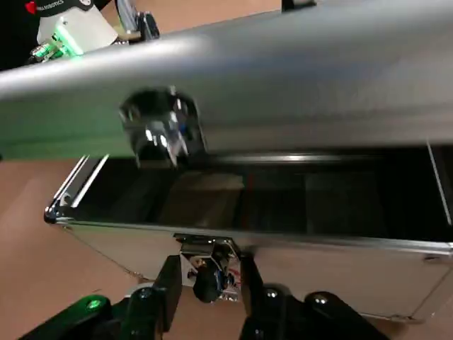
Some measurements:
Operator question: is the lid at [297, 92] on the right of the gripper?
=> Yes.
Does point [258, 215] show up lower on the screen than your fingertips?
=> No.
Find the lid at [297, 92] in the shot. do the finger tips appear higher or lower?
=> Lower.
